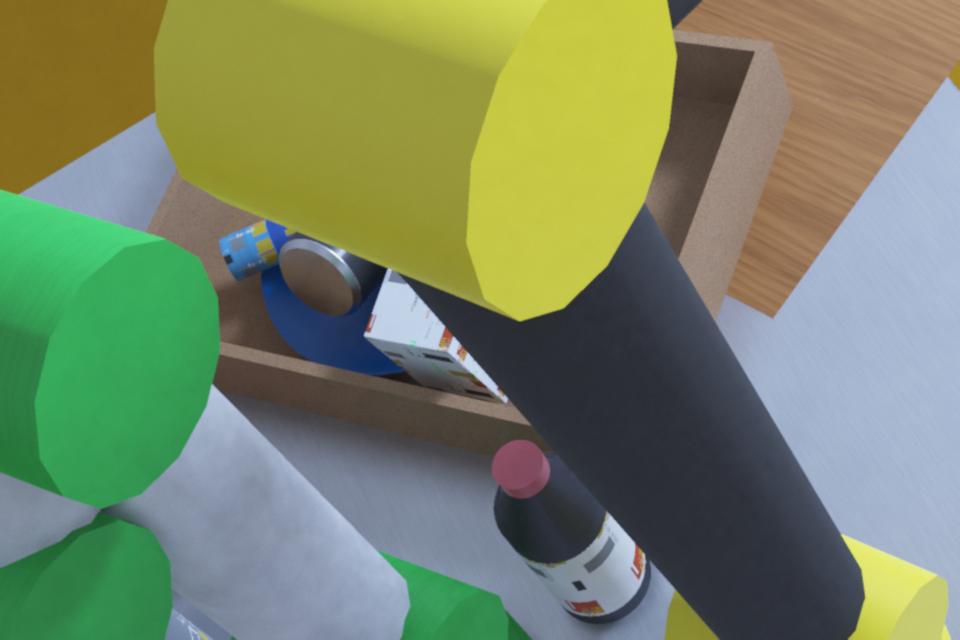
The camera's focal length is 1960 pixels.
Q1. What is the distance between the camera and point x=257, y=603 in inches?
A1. about 37.4 inches

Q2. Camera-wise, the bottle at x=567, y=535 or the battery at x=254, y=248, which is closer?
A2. the bottle

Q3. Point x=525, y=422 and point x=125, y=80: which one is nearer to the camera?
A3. point x=525, y=422

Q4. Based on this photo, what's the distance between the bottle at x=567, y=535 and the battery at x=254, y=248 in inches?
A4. about 15.0 inches

